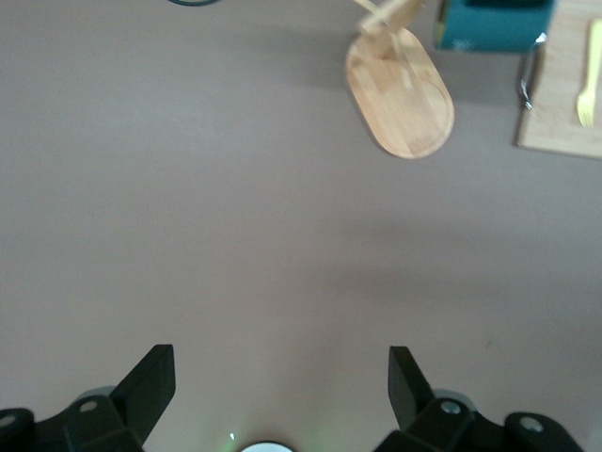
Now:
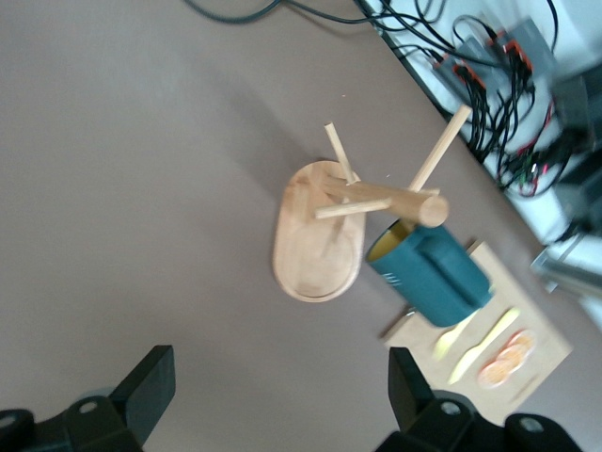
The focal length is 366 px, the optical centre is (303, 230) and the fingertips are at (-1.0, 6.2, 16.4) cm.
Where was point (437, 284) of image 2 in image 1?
[503, 13]
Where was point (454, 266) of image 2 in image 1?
out of view
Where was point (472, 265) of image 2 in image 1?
out of view
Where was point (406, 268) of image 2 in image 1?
[467, 23]
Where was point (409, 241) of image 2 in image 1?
[452, 4]
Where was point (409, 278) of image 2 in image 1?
[475, 28]
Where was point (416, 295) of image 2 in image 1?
[494, 39]
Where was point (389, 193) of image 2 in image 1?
out of view
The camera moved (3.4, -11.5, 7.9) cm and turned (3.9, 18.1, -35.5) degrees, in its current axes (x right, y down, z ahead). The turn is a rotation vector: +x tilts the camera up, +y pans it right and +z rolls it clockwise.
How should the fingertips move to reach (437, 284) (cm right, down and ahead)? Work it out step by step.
Same point in image 1: (503, 13)
Lens distortion: small
Corrected for the turn = (503, 13) rotated by (-3.9, -18.1, 35.5) degrees = (438, 170)
Parallax in y = 170 - 284 = -114 px
Pixels from centre = 170 - 230 = -60 px
Depth = (focal length · move down - pixels from centre · move ahead) / parallax = (366 · (-11.5) - (-60) · 7.9) / (-114) = (-4209 - (-474)) / (-114) = -3735 / (-114) = 32.8 cm
Right of the camera = (x - centre x) · depth / focal length = (437 - 303) · 32.8 / 366 = 12.0 cm
Down from the camera = (y - centre y) · depth / focal length = (284 - 230) · 32.8 / 366 = 4.8 cm
From the fingertips = (right, down, depth) - fingertips = (12.0, 4.8, 32.8) - (-1.0, 6.2, 16.4) = (13.0, -1.4, 16.4) cm
Between the fingers? no
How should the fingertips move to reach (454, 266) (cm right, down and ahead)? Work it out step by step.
Same point in image 1: out of view, so can't triangulate
Depth by eye ≈ 31.0 cm
Right of the camera = (x - centre x) · depth / focal length = (454 - 303) · 31.0 / 366 = 12.8 cm
Down from the camera = (y - centre y) · depth / focal length = (266 - 230) · 31.0 / 366 = 3.0 cm
From the fingertips = (right, down, depth) - fingertips = (12.8, 3.0, 31.0) - (-1.0, 6.2, 16.4) = (13.8, -3.2, 14.6) cm
Between the fingers? no
